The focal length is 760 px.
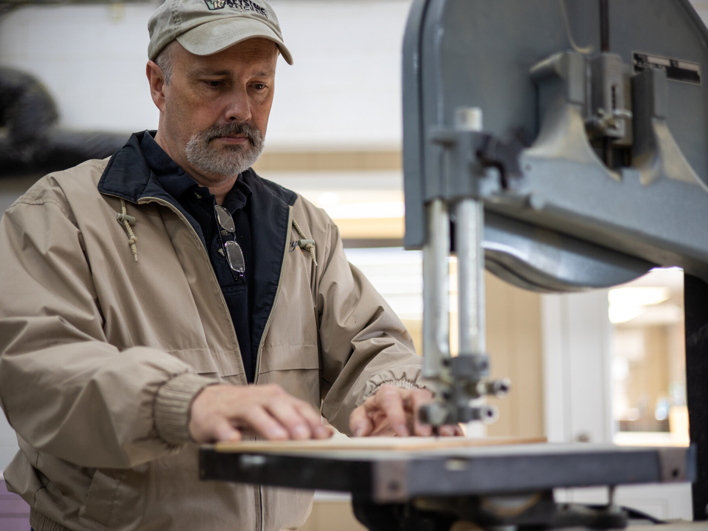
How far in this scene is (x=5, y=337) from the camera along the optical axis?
3.74 ft

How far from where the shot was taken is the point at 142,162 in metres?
1.52

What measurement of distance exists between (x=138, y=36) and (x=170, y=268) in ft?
8.87

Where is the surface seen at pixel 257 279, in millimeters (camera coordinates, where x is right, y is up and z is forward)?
(-193, -29, 1529)

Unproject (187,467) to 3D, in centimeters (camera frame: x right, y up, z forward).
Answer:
(-29, -35, 131)

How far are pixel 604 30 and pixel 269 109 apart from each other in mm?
834

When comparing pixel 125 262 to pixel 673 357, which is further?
pixel 673 357

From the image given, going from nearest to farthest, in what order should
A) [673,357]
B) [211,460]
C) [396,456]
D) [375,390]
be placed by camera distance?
[396,456] → [211,460] → [375,390] → [673,357]

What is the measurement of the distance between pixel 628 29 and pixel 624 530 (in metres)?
0.68

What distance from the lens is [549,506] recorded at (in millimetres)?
811

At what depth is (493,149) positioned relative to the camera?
844 millimetres

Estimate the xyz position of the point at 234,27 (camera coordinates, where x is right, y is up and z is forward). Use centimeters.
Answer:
(-24, 48, 153)

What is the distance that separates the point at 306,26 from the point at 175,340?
265 centimetres

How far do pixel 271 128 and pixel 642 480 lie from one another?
3.08 m

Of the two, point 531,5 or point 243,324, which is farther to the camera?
point 243,324

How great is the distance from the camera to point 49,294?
1188 millimetres

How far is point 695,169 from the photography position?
112 centimetres

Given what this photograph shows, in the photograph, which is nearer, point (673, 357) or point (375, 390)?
point (375, 390)

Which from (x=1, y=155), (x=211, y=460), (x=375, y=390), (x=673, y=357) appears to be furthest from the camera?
(x=673, y=357)

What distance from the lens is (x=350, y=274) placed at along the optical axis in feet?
5.63

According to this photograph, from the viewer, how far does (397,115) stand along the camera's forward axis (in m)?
3.66

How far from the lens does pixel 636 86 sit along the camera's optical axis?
106 cm

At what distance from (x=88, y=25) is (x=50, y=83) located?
0.35 meters
